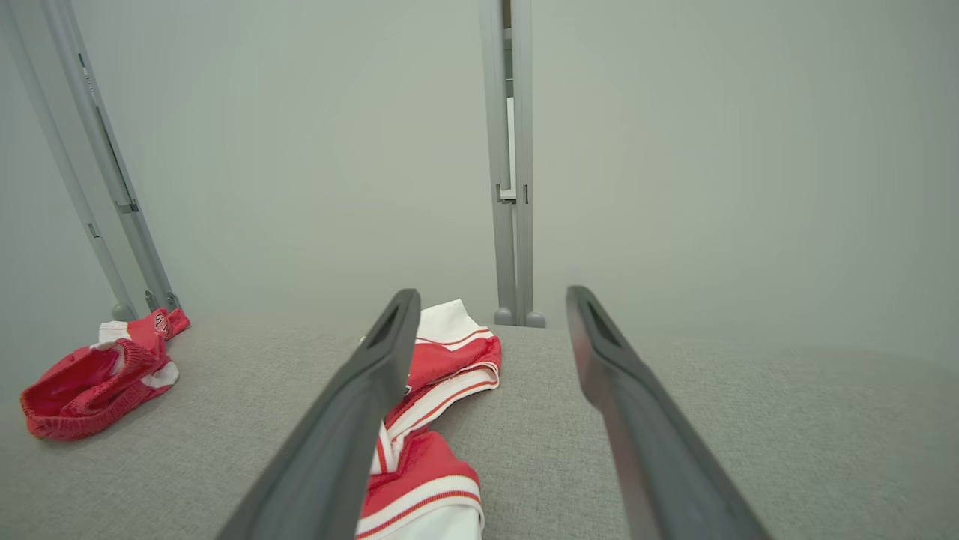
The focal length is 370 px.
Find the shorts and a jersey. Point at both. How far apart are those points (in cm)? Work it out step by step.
Shorts: pixel (91, 382), depth: about 34.6 cm
Jersey: pixel (449, 361), depth: about 34.7 cm
Offset in the image plane: about 35.7 cm
Depth offset = 34.7 - 34.6 = 0.1 cm
Distance = sqrt(offset in the image plane^2 + depth offset^2) = sqrt(35.7^2 + 0.1^2) = 35.7 cm
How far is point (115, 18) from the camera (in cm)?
79.5
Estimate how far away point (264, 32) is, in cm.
72.2
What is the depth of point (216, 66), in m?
0.775
